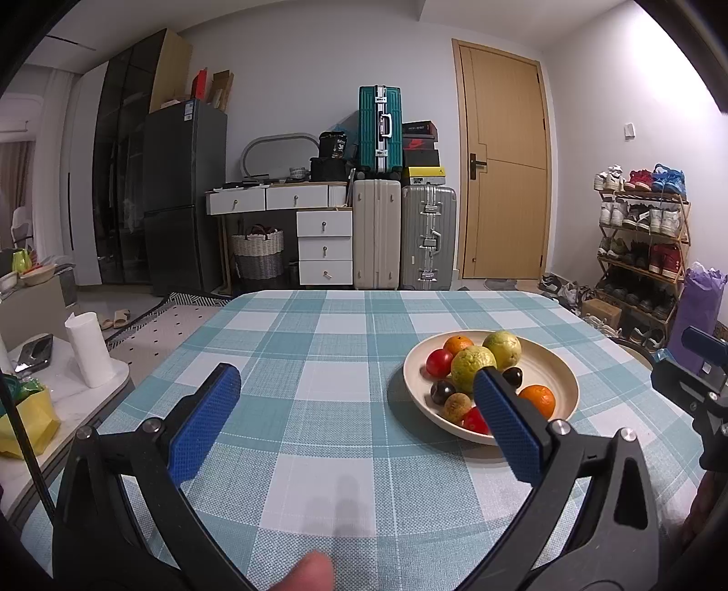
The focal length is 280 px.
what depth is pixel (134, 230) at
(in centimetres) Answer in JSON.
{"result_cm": 173}
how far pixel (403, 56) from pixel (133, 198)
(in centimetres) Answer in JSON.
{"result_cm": 251}
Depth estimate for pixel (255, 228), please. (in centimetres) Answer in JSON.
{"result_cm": 187}
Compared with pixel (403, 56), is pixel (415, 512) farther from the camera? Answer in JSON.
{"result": false}
